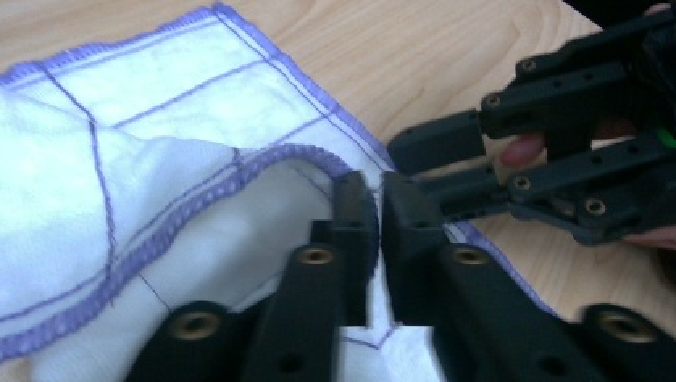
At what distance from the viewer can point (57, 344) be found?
0.311ft

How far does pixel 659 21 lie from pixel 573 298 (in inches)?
4.60

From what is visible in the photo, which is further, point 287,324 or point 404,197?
point 404,197

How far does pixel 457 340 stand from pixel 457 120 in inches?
4.13

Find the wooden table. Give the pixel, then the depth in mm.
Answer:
[447,45], 236 mm

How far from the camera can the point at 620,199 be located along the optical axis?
0.347 feet

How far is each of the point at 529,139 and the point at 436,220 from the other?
110 mm

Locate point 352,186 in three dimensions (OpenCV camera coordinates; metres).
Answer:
(0.004, -0.001, 0.101)

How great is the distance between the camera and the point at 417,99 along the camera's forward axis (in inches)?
7.93

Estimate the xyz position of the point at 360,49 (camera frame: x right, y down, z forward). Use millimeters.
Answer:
(14, -86, 211)

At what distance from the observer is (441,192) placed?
132 mm

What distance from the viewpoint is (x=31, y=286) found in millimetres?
111

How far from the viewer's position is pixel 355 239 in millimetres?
78

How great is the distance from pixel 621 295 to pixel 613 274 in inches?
0.40

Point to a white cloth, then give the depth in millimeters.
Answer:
(158,142), 135 millimeters

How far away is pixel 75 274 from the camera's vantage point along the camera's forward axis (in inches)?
4.38

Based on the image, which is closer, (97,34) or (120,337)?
(120,337)

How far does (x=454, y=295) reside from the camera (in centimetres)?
6.2

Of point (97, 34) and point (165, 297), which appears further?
point (97, 34)
